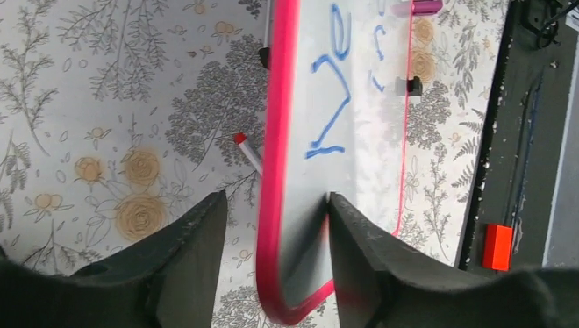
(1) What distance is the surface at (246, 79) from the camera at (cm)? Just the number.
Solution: 34.1
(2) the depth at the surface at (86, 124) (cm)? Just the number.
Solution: 28.9
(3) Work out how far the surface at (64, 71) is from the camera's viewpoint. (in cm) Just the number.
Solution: 28.4
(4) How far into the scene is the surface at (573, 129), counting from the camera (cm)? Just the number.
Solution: 51.4
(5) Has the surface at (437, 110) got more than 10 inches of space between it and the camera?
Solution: Yes
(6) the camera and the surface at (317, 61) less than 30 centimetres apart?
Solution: Yes
